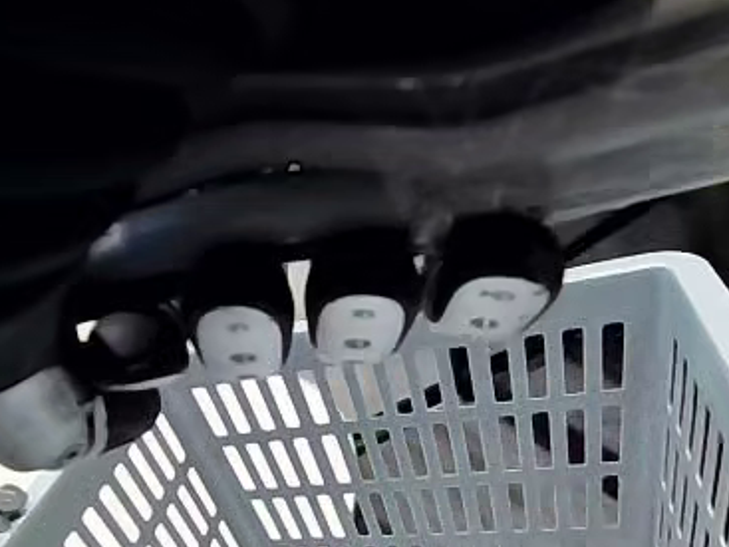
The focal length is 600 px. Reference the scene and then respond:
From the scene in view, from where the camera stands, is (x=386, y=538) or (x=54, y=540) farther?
(x=386, y=538)

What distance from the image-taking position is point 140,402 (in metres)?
0.10

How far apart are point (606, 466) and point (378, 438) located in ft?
0.33

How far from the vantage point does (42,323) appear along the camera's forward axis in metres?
0.07

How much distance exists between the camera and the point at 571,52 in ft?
0.25

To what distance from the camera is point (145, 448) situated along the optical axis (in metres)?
0.27

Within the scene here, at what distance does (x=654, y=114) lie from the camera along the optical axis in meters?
0.08

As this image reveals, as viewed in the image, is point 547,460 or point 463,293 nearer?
point 463,293

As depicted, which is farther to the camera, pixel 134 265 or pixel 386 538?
pixel 386 538

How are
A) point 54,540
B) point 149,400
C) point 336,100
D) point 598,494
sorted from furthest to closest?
point 598,494
point 54,540
point 149,400
point 336,100

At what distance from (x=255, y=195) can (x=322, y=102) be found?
1.6 cm

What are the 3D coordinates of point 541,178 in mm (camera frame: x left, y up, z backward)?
(-23, 12, -89)

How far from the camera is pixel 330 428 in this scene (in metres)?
0.28

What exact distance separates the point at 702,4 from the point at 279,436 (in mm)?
247

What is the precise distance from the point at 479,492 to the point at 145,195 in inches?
11.70

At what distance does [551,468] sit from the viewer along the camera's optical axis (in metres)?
0.29

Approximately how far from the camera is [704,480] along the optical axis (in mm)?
196

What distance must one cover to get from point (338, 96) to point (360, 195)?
16mm

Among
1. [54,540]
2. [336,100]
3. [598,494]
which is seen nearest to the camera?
[336,100]

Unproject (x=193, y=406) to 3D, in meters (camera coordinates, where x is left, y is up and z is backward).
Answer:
(0.088, -0.068, -0.297)

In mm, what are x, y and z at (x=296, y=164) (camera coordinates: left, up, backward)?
(9, 15, -85)

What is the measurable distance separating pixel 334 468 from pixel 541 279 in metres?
0.25

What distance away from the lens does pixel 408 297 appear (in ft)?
0.30
